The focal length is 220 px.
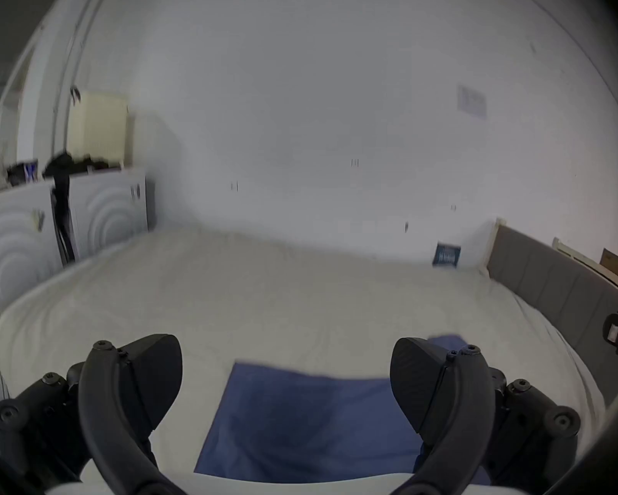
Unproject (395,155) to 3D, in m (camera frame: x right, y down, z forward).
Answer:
(0.457, -0.466, 1.020)

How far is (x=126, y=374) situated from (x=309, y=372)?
0.441m

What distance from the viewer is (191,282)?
64.5cm

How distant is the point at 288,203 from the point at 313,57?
827mm

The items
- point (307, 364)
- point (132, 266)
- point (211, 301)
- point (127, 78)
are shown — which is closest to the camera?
point (307, 364)

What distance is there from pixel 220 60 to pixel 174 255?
1143 mm

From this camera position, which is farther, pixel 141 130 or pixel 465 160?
pixel 141 130

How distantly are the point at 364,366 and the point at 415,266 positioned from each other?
2.571 feet

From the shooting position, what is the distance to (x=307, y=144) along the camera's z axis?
1.048 meters

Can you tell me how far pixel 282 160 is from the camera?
1.089 metres

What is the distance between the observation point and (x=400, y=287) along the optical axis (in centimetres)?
83.8

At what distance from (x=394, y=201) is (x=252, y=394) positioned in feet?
3.514

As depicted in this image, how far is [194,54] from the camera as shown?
0.876 metres

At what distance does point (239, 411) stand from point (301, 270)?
23.69 inches

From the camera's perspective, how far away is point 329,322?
58.8cm

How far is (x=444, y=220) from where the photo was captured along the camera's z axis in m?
1.099

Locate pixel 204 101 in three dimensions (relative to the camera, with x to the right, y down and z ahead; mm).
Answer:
(-602, -856, 997)

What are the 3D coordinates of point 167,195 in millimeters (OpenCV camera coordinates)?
(-938, -338, 1222)

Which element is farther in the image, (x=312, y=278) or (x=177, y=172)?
(x=177, y=172)

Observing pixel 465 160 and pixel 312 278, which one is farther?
pixel 465 160

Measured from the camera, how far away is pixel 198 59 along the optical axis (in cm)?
89.0

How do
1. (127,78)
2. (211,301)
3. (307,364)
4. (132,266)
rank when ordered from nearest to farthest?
(307,364) → (211,301) → (132,266) → (127,78)

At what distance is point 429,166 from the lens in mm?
1016
